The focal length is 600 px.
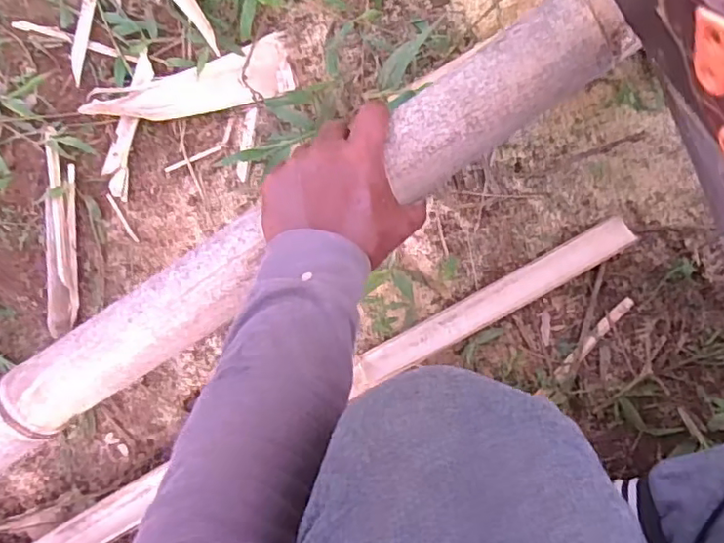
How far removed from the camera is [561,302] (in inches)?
22.76

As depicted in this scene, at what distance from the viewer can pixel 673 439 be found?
1.814 ft

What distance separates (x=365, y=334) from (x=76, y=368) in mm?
261

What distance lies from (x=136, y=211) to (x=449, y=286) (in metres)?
0.349

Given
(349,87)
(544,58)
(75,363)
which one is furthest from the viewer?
(349,87)

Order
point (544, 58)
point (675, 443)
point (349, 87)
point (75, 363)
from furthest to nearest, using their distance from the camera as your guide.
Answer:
1. point (349, 87)
2. point (675, 443)
3. point (75, 363)
4. point (544, 58)

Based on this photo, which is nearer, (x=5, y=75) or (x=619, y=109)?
(x=619, y=109)

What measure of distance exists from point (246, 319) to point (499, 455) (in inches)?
7.84

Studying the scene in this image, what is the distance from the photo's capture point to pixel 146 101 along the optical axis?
655mm

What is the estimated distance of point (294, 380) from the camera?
1.076 feet

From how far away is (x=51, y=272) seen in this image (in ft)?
2.178

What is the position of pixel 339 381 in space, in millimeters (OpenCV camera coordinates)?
(-13, 64, 353)

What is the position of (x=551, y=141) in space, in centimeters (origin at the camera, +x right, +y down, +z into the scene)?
(18.7, -12.8, 59.6)

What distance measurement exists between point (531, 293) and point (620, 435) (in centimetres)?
15.6

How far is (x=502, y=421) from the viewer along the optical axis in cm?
22.5

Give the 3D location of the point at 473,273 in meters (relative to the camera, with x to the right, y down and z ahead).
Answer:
(0.110, 0.002, 0.594)

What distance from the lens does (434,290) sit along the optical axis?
1.958 feet

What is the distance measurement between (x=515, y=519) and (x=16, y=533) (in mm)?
637

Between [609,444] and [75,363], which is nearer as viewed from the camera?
[75,363]

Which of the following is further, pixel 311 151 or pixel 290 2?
pixel 290 2

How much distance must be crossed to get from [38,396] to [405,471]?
402mm

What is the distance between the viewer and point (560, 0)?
0.415 m

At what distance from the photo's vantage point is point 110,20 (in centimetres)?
66.8
